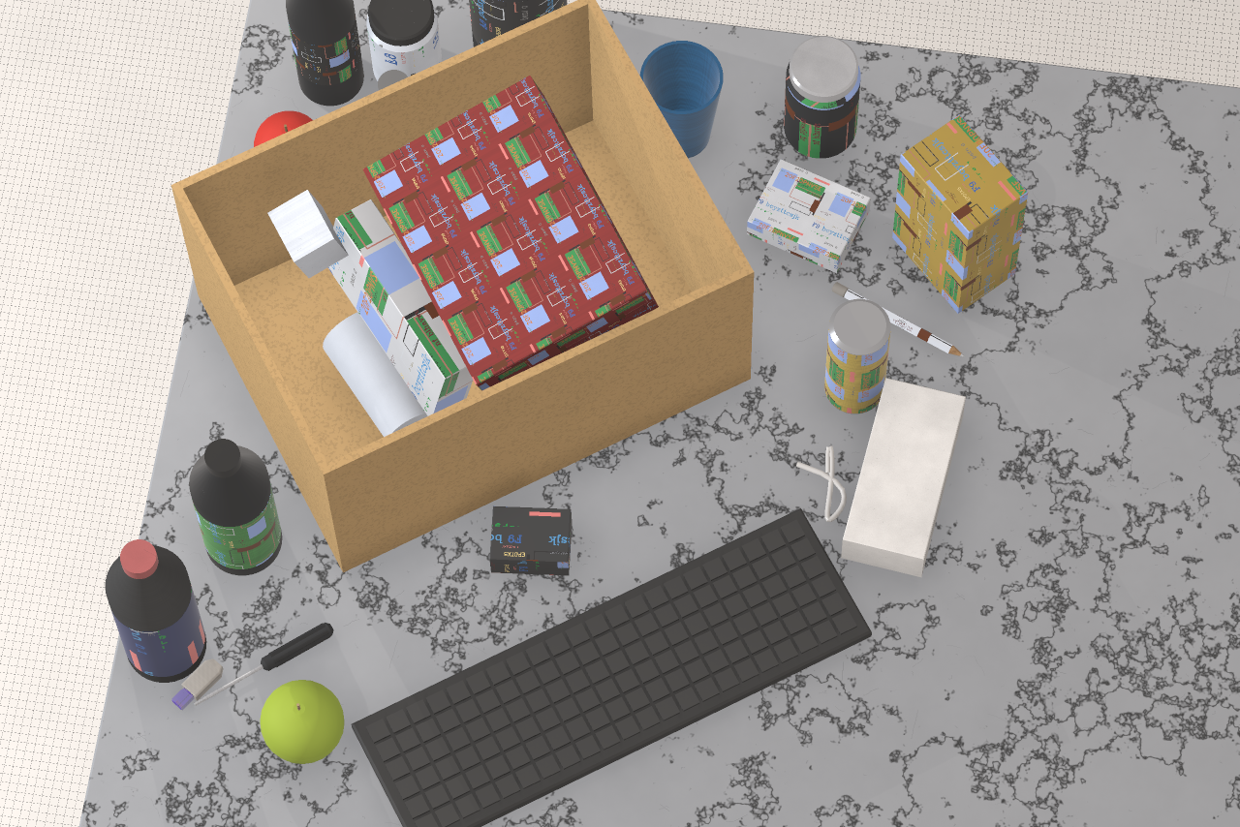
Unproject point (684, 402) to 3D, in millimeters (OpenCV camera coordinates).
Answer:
(57, -10, 3785)

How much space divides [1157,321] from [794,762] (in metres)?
0.526

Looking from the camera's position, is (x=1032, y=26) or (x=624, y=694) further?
(x=1032, y=26)

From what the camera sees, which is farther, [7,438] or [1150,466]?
[7,438]

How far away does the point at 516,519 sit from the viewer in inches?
146.69

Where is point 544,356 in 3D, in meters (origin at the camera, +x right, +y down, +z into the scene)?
(-0.063, -0.047, 3.609)

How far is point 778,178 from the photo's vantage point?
3860 millimetres

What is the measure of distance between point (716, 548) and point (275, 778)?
43.1 cm

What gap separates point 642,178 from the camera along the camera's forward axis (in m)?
3.825

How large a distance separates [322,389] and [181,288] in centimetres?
75.2

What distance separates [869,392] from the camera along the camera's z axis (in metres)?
3.756

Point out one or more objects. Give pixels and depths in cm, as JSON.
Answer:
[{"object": "box", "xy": [398, 309], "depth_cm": 366.1}, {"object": "screwdriver", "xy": [283, 654], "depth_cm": 370.1}]

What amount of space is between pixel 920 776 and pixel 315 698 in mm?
518

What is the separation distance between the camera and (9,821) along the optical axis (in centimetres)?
429.5

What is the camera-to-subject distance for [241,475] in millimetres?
3605

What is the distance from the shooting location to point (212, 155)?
4.590 m

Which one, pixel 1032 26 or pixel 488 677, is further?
pixel 1032 26

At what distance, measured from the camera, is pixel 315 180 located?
3.754 m
